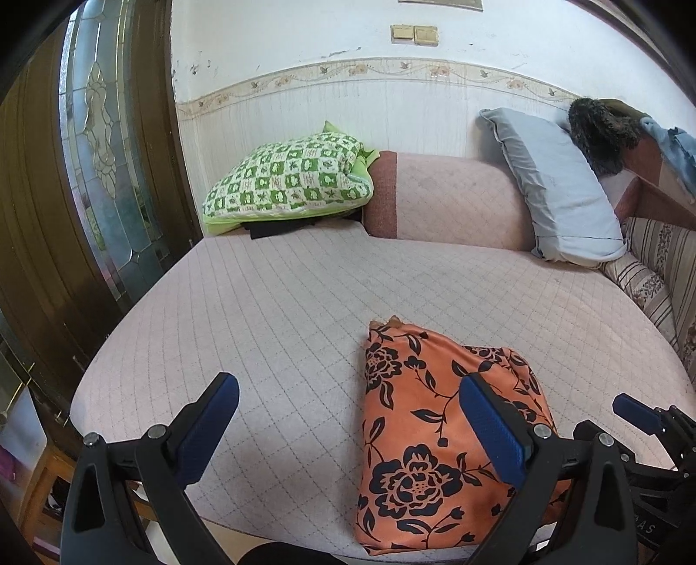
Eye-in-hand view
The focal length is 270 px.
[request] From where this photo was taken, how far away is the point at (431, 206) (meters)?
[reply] 0.664 m.
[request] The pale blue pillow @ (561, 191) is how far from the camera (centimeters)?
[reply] 49.6 cm.
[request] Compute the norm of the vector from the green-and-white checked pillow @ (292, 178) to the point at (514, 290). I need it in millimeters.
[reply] 563 mm.
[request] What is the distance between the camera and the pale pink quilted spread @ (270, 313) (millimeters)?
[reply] 448 mm.
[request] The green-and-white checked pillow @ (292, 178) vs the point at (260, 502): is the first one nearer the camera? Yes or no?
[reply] No.
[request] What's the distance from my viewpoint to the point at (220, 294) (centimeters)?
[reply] 50.6 cm.
